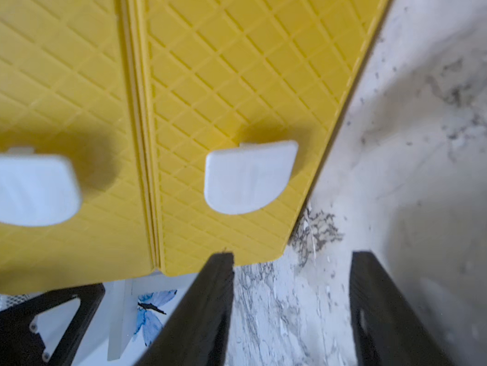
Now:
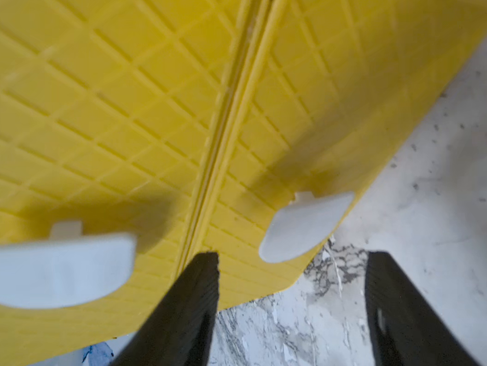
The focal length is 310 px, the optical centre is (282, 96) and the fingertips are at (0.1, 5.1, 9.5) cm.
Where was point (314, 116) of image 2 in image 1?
[223, 54]
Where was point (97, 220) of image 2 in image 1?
[45, 147]
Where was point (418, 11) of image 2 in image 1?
out of view
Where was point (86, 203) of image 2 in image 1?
[30, 130]
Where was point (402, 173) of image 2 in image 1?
[354, 129]
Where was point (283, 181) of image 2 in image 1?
[218, 126]
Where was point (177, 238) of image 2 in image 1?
[131, 179]
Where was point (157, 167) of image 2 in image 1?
[81, 98]
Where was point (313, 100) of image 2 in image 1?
[214, 35]
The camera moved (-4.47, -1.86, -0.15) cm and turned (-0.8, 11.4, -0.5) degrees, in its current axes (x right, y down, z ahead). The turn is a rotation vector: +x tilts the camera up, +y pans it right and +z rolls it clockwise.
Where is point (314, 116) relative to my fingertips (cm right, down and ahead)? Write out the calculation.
Match in image 1: (223, 54)
Lens distortion: small
With the camera's turn undone = (223, 54) rotated by (0.8, -11.4, 0.5) degrees = (156, 46)
Shift in x = 156 - 314 = -158 px
Pixels from centre = 156 - 282 = -126 px
Depth = (focal length * move right - pixels from centre * move ahead) / shift = (310 * (-4.47) - (-126) * (-0.15)) / (-158) = (-1385.7 - 18.9) / (-158) = -1404.6 / (-158) = 8.9 cm
Right of the camera = (x - centre x) * depth / focal length = (314 - 282) * 8.9 / 310 = 0.9 cm
Down from the camera = (y - centre y) * depth / focal length = (116 - 96) * 8.9 / 310 = 0.6 cm
From the fingertips = (right, down, depth) - fingertips = (0.9, 0.6, 8.9) - (0.1, 5.1, 9.5) = (0.8, -4.5, -0.6) cm
Between the fingers? no
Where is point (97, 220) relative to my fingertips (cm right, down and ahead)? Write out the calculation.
Match in image 1: (45, 147)
Lens distortion: small
With the camera's turn undone = (45, 147) rotated by (0.8, -11.4, 0.5) degrees = (-72, 150)
Shift in x = -72 - 97 = -169 px
Pixels from centre = -72 - 282 = -354 px
Depth = (focal length * move right - pixels from centre * move ahead) / shift = (310 * (-4.47) - (-354) * (-0.15)) / (-169) = (-1385.7 - 53.1) / (-169) = -1438.8 / (-169) = 8.5 cm
Right of the camera: about -5.1 cm
Down from the camera: about 3.2 cm
From the fingertips = (right, down, depth) - fingertips = (-5.1, 3.2, 8.5) - (0.1, 5.1, 9.5) = (-5.2, -1.9, -1.0) cm
Between the fingers? no
